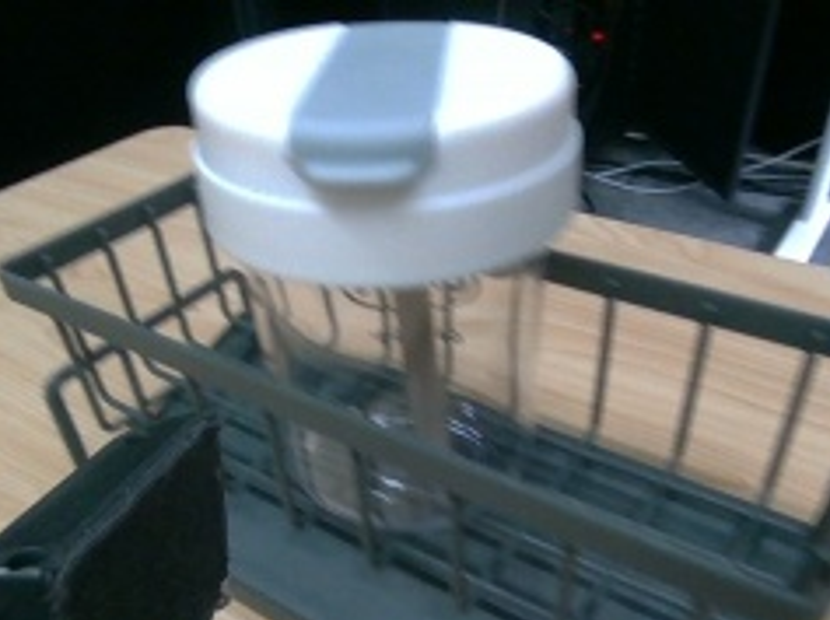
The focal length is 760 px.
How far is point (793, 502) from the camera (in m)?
0.28
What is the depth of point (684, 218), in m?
1.78
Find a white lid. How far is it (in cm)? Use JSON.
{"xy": [390, 148], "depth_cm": 12.9}
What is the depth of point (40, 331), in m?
0.38
